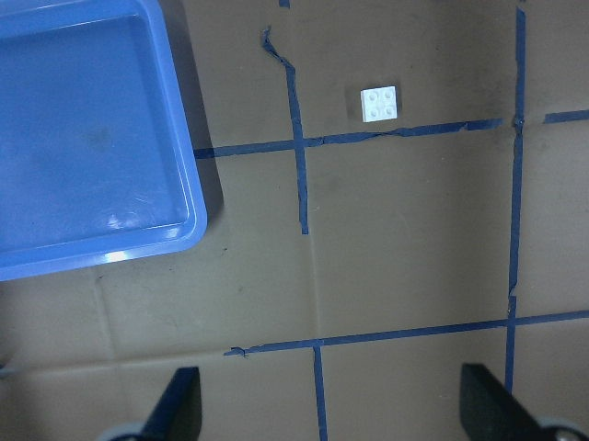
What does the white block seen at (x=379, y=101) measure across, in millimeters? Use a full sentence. A gripper closing on the white block seen at (x=379, y=101) needs an opening of about 35 millimeters.
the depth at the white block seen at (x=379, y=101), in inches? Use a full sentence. From the lens, the white block seen at (x=379, y=101) is about 17.0 inches away.
